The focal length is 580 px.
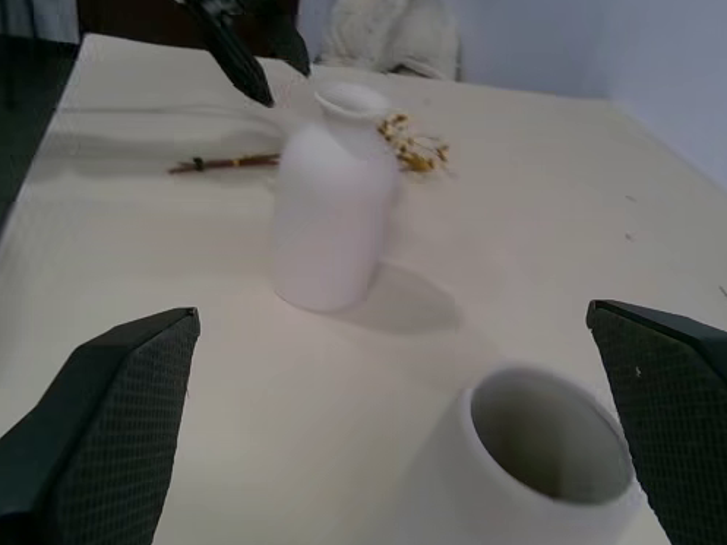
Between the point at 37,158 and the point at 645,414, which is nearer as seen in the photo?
the point at 645,414

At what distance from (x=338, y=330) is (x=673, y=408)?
30.2 centimetres

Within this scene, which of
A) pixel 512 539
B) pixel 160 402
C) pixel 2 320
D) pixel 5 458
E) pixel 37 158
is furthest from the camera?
pixel 37 158

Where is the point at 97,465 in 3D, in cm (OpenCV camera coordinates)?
(-2.9, 2.1, 6.3)

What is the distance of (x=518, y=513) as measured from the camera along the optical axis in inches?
6.12

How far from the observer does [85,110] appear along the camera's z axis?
20.89 inches

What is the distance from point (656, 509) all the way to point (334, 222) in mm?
275

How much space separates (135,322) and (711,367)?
0.08 m

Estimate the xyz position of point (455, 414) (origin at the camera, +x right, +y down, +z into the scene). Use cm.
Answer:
(2.7, 4.2, 17.2)

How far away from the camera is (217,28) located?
0.38 m

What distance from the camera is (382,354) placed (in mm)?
367

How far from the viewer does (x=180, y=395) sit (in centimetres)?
9.1

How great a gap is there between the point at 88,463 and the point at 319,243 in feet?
0.97

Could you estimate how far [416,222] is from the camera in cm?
49.3

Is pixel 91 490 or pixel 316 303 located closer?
pixel 91 490

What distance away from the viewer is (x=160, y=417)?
0.08 m

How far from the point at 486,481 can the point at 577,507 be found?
0.079 feet

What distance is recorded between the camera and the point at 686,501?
75mm

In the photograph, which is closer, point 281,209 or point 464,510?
point 464,510

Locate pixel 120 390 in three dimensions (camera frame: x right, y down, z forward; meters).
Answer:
(-0.029, 0.014, 0.069)

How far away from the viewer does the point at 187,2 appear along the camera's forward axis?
1.245 feet

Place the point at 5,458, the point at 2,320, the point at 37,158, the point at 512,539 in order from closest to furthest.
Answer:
the point at 5,458 < the point at 512,539 < the point at 2,320 < the point at 37,158

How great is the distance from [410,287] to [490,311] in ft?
0.20
